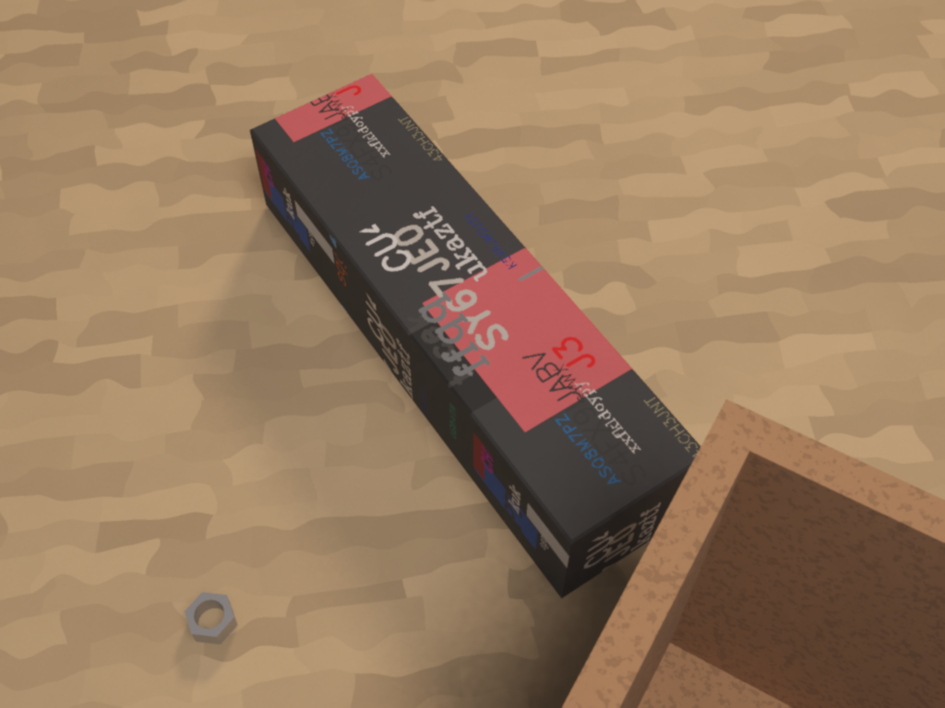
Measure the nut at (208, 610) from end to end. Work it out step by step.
Physical size ~ 1.6 cm
Endpoints: (202, 592), (219, 643)
Apparent size = sqrt((219 - 202)**2 + (643 - 592)**2) = 54 px
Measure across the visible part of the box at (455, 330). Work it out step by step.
Physical size ~ 6.0 cm
Endpoints: (395, 375), (541, 266)
Apparent size = sqrt((541 - 395)**2 + (375 - 266)**2) = 182 px
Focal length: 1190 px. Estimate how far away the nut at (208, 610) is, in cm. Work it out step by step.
Distance = focal length * physical size / apparent size = 1190 * 1.6 / 54 = 35.3 cm
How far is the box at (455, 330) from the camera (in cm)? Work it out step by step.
Distance = focal length * physical size / apparent size = 1190 * 6.0 / 182 = 39.2 cm
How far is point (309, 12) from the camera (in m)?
0.495
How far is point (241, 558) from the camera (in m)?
0.362
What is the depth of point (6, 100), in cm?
46.7
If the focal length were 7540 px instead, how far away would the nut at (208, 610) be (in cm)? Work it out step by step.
Distance = focal length * physical size / apparent size = 7540 * 1.6 / 54 = 223.4 cm
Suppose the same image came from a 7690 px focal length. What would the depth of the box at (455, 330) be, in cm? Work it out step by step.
Distance = focal length * physical size / apparent size = 7690 * 6.0 / 182 = 253.5 cm
